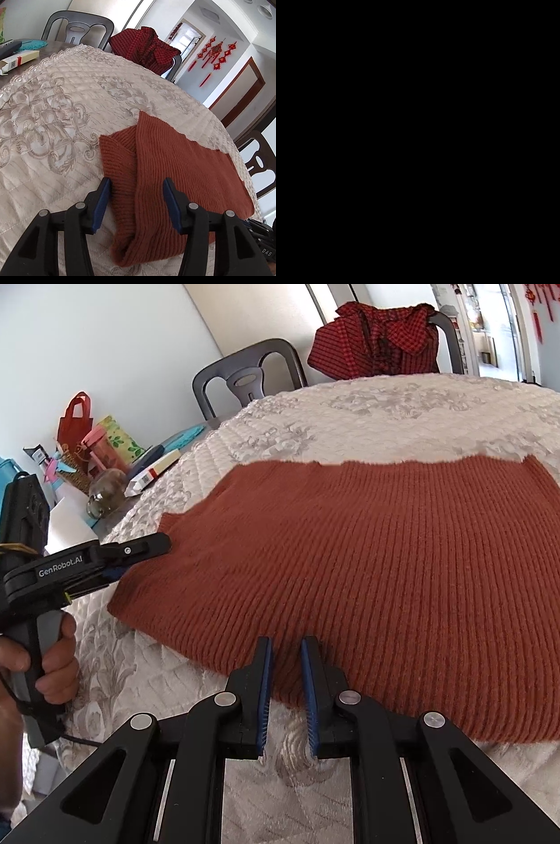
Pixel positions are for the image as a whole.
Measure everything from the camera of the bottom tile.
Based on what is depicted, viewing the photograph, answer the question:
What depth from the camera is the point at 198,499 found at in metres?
0.307

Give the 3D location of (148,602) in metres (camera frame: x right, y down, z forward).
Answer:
(-0.095, 0.027, 0.180)

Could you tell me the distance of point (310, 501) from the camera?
19.0 cm

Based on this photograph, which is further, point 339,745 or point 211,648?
point 211,648

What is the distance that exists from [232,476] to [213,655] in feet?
0.626

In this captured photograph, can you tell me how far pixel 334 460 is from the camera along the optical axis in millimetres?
254

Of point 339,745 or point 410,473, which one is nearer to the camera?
point 339,745

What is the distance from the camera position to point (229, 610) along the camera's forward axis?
14.5 centimetres

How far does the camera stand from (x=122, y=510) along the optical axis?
45.2 cm

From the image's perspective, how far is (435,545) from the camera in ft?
0.410

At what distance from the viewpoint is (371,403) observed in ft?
1.102

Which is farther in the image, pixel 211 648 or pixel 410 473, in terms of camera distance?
pixel 410 473

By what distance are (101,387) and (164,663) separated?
94.3 centimetres

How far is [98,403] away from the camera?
2.053ft

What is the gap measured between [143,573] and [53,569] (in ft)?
0.261

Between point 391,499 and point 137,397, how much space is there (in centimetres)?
97.6

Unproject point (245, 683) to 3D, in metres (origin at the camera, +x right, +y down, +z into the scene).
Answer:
(-0.012, 0.040, 0.085)
